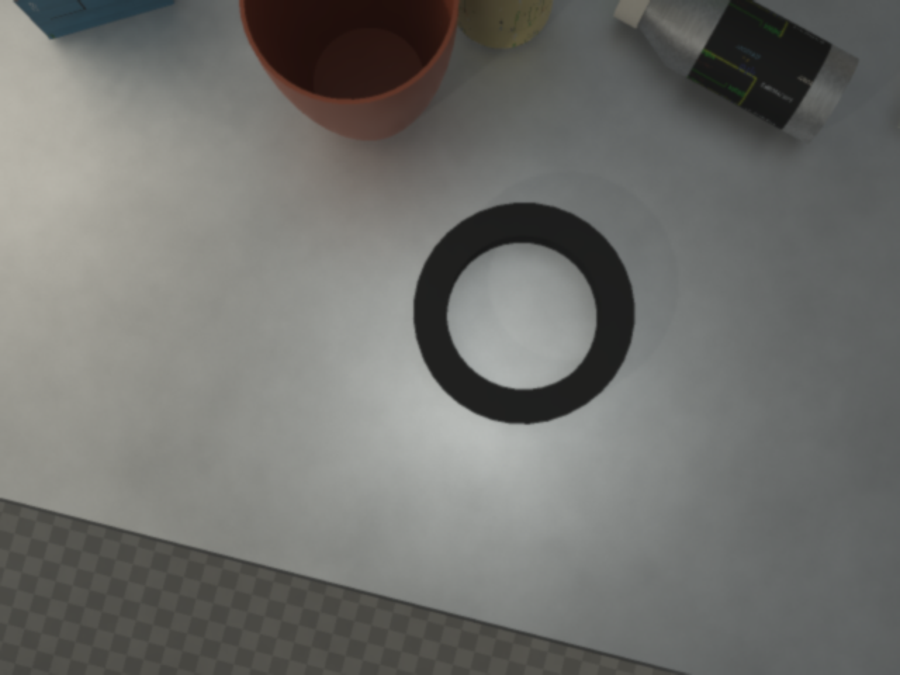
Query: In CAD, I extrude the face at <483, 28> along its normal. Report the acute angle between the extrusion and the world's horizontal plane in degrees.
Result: 0
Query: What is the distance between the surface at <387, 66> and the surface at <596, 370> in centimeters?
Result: 19.0
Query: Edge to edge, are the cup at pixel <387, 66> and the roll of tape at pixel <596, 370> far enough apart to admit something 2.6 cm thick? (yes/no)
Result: Yes.
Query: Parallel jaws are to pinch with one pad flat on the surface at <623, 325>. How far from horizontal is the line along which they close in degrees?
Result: 90
